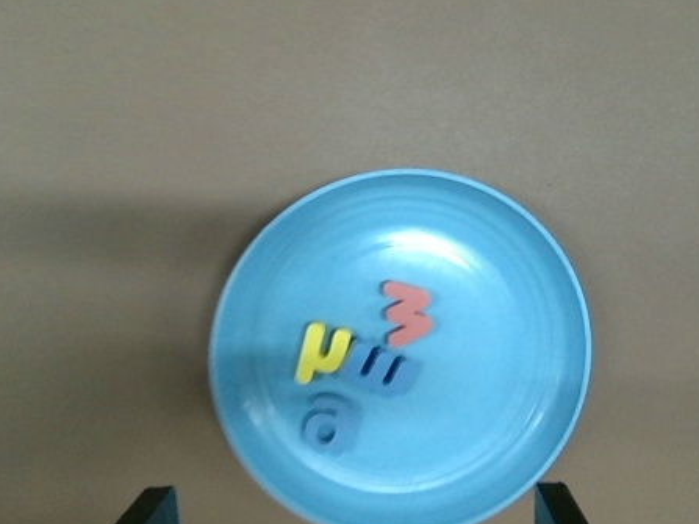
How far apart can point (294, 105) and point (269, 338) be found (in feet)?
0.40

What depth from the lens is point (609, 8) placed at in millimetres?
310

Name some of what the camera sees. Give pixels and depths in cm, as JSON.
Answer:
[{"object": "plate", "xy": [496, 410], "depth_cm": 33.1}, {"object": "red letter", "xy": [408, 308], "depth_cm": 32.4}]

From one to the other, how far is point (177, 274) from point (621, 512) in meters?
0.29

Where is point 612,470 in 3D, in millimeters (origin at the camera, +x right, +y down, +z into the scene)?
(155, 123, 343)

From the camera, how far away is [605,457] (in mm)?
342

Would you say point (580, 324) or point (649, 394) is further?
point (649, 394)

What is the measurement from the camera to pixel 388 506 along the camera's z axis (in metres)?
0.33

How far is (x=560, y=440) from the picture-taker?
311mm

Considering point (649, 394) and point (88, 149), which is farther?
point (649, 394)

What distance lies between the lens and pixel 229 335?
31.1 centimetres

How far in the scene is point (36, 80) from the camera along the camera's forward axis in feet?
1.02

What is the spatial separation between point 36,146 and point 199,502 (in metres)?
0.21

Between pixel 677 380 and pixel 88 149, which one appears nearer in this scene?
pixel 88 149

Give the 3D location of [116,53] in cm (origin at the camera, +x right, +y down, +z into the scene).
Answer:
(-11.5, -10.3, 30.9)

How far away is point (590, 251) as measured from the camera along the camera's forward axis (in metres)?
0.33

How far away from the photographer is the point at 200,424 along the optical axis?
0.34 meters

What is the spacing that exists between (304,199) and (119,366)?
0.447 feet
